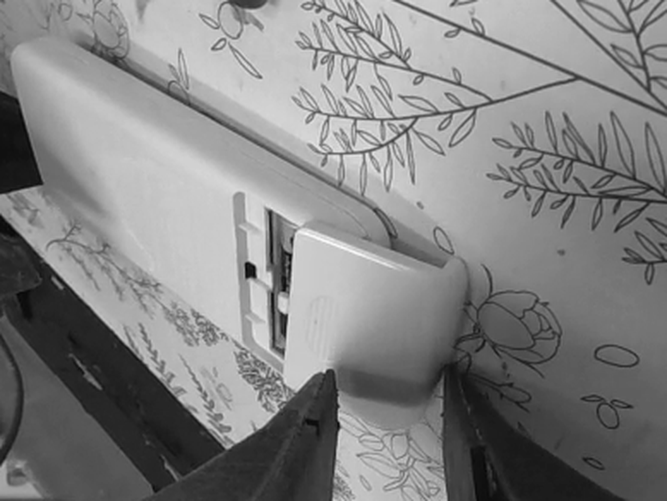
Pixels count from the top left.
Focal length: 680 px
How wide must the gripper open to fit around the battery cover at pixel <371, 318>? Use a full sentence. The battery cover at pixel <371, 318> is roughly 3.8 cm across.
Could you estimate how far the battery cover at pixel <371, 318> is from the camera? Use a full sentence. The battery cover at pixel <371, 318> is at a depth of 13.9 cm.
